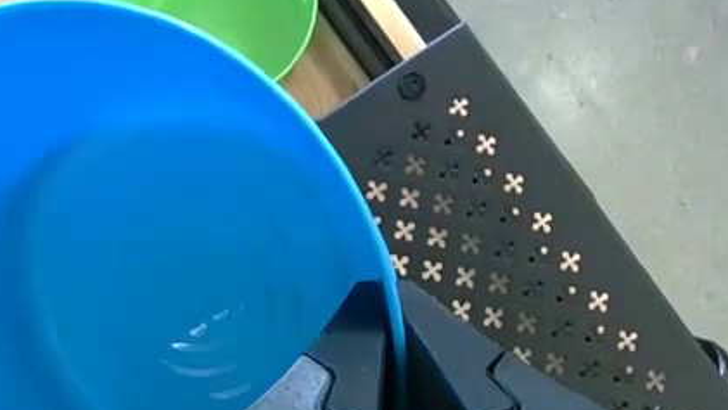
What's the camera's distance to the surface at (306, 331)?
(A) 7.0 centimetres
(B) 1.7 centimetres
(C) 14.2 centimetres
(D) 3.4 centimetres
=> (C) 14.2 centimetres
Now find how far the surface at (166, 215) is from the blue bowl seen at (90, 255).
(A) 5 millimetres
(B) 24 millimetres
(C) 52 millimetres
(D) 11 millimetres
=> (B) 24 millimetres
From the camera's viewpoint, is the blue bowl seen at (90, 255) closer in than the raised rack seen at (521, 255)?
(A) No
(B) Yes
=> (B) Yes
